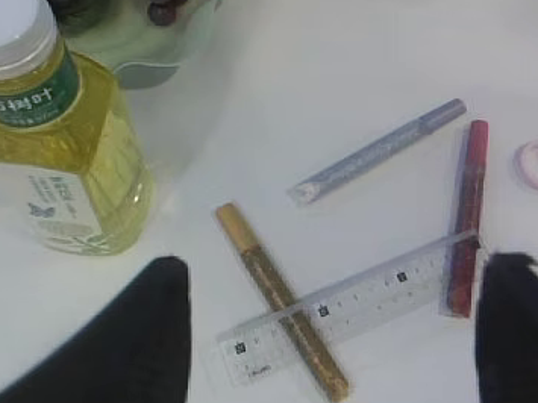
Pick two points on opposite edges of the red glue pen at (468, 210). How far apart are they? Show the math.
Physical size ≈ 12.8 cm
Endpoints: (455, 315), (480, 119)
Size in pixels = √((480 - 455)² + (315 - 119)²) = 198 px
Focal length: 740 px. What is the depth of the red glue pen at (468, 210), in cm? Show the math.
Depth = focal length × physical size / size in pixels = 740 × 12.8 / 198 = 47.8 cm
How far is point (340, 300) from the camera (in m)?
0.436
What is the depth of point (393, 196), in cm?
47.1
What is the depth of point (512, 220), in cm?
46.8
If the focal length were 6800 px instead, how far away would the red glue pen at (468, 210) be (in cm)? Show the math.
Depth = focal length × physical size / size in pixels = 6800 × 12.8 / 198 = 439.6 cm
